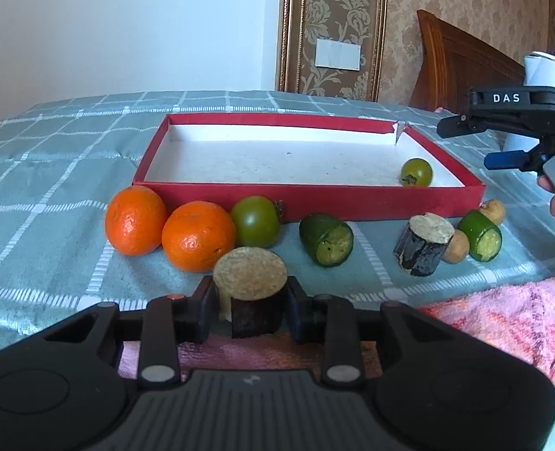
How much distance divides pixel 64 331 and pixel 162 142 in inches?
10.64

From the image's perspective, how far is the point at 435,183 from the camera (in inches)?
12.92

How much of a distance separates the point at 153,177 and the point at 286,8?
0.735 meters

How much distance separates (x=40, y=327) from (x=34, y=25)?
34.92 inches

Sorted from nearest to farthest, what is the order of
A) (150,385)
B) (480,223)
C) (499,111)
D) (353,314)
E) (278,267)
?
(150,385) < (353,314) < (278,267) < (499,111) < (480,223)

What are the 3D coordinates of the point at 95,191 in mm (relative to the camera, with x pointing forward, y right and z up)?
(246, -160, 28)

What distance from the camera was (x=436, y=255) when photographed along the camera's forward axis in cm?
19.1

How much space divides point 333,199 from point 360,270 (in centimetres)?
5.9

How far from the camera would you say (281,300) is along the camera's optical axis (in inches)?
5.12

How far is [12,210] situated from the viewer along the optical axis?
0.682 ft

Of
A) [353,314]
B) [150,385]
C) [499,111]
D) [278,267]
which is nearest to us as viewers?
[150,385]

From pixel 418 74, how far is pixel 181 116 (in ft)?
3.805

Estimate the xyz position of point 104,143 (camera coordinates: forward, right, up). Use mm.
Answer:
(341, -213, 100)

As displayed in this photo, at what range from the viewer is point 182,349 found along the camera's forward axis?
0.398 feet

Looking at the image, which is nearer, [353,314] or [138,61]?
[353,314]

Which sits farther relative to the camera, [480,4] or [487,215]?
[480,4]

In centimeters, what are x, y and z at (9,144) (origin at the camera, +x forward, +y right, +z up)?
(33.0, -39.1, 11.5)

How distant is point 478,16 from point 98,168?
1.782 metres

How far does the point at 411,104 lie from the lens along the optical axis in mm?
1159

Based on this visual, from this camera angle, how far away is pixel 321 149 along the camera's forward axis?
0.371 m

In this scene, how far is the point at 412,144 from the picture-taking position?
15.20 inches

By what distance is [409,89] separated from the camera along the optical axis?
1.140m

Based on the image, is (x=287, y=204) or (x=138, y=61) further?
(x=138, y=61)
